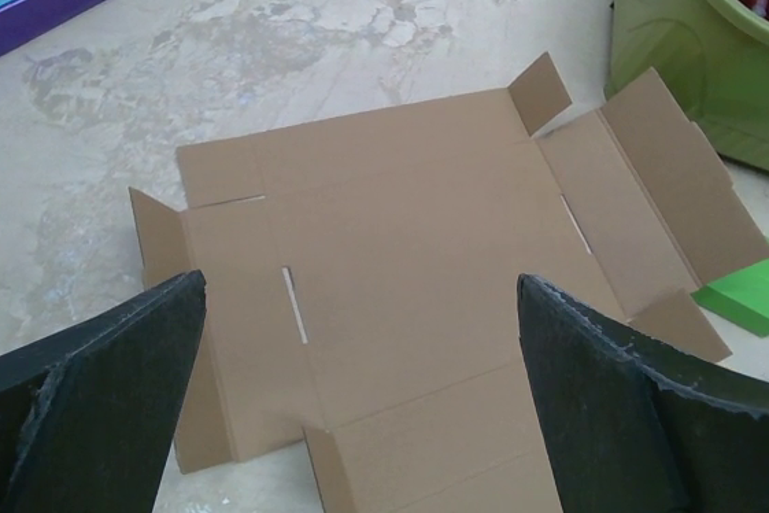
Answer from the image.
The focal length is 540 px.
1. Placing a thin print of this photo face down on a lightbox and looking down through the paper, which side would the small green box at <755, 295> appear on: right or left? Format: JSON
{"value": "left"}
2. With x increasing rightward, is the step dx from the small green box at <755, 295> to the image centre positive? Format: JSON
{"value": "no"}
